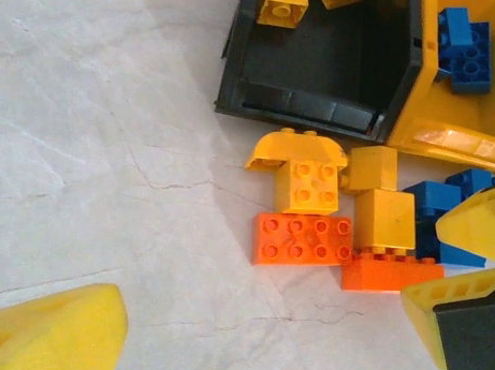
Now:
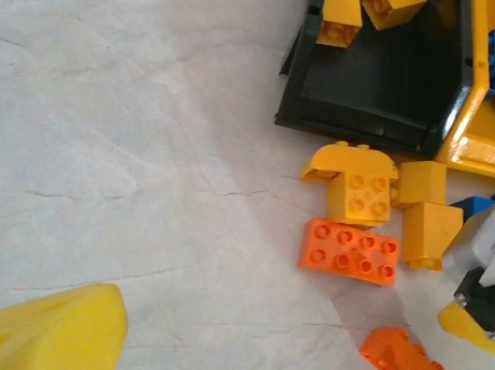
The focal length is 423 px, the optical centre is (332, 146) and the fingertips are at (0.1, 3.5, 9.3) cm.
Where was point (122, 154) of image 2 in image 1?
[47, 149]
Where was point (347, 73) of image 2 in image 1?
[294, 55]
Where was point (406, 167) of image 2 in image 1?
[356, 153]
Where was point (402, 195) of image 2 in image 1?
[352, 182]
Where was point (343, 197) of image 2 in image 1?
[288, 188]
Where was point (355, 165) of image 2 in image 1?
[301, 154]
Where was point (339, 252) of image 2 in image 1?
[289, 244]
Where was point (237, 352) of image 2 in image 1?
[180, 352]
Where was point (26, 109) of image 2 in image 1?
out of view
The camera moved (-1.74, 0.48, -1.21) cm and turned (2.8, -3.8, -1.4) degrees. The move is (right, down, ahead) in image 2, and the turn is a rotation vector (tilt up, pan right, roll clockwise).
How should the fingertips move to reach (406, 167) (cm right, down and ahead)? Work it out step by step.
Same point in image 1: (356, 153)
Lens distortion: small
With the camera's turn undone = (356, 153) rotated by (-2.8, 3.8, 1.4) degrees = (384, 175)
Disparity in x = 384 - 406 = -22 px
Pixels from centre = 384 - 332 = 52 px
Depth = (focal length * move right - pixels from centre * move ahead) / disparity = (423 * (-1.74) - 52 * (-1.21)) / (-22) = (-736.02 - (-62.92)) / (-22) = -673.1 / (-22) = 30.6 cm
Right of the camera = (x - centre x) * depth / focal length = (406 - 332) * 30.6 / 423 = 5.4 cm
Down from the camera = (y - centre y) * depth / focal length = (167 - 146) * 30.6 / 423 = 1.5 cm
Offset = (right, down, depth) - fingertips = (5.4, 1.5, 30.6) - (0.1, 3.5, 9.3) = (5.3, -2.0, 21.3) cm
Between the fingers? no
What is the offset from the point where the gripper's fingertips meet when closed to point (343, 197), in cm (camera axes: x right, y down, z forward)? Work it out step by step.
Same point in image 1: (288, 188)
Lens distortion: small
With the camera's turn undone = (288, 188) rotated by (-2.8, 3.8, 1.4) degrees = (315, 208)
Disparity in x = 315 - 343 = -28 px
Pixels from centre = 315 - 332 = -17 px
Depth = (focal length * move right - pixels from centre * move ahead) / disparity = (423 * (-1.74) - (-17) * (-1.21)) / (-28) = (-736.02 - 20.57) / (-28) = -756.59 / (-28) = 27.0 cm
Right of the camera = (x - centre x) * depth / focal length = (343 - 332) * 27.0 / 423 = 0.7 cm
Down from the camera = (y - centre y) * depth / focal length = (197 - 146) * 27.0 / 423 = 3.3 cm
Offset = (right, down, depth) - fingertips = (0.7, 3.3, 27.0) - (0.1, 3.5, 9.3) = (0.6, -0.2, 17.7) cm
Between the fingers? no
